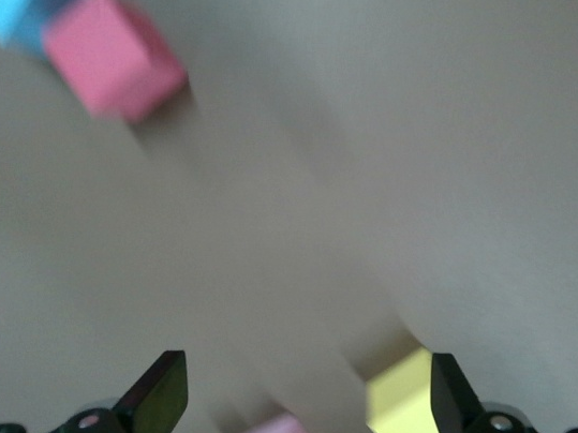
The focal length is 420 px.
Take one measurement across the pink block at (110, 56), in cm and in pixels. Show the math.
Real size ≈ 8.0 cm
Opposite edges: (70, 87), (152, 25)
Apparent size = √((152 - 70)² + (87 - 25)²) = 103 px
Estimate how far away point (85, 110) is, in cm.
35.6
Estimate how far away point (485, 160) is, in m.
0.336
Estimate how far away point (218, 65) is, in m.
0.340
